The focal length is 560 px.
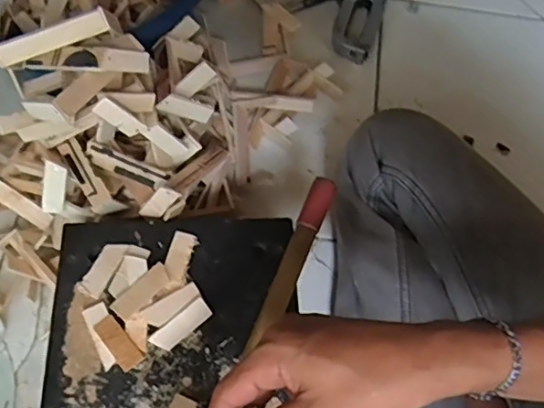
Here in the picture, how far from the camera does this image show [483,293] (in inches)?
19.33

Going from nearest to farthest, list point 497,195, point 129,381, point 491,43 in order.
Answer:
1. point 129,381
2. point 497,195
3. point 491,43

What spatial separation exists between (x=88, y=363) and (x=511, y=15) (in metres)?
0.736

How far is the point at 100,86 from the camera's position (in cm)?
48.1

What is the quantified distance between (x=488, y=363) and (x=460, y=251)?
0.221m

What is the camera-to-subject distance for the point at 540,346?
1.004 ft

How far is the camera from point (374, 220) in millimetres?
539

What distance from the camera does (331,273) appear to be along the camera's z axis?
61.1 cm

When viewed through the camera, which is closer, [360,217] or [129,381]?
[129,381]

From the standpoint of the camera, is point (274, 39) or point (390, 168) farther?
point (274, 39)

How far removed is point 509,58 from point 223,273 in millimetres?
546

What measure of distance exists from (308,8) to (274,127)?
0.213 metres

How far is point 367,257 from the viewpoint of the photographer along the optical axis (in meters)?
0.535

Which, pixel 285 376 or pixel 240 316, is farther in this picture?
pixel 240 316

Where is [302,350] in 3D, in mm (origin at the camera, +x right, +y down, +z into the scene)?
(16, 79, 301)

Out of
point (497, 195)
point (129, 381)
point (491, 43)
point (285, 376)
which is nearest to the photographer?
point (285, 376)

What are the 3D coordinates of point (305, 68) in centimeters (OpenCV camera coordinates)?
(4.3, -17.3, 71.8)

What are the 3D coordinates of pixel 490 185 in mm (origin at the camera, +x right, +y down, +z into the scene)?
(206, -17, 534)

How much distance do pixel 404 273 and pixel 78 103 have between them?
324 millimetres

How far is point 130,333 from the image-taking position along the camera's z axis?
1.462 ft

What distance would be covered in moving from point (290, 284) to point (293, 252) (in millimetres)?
31

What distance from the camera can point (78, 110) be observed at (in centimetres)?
46.8

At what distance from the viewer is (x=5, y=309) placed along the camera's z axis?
577mm
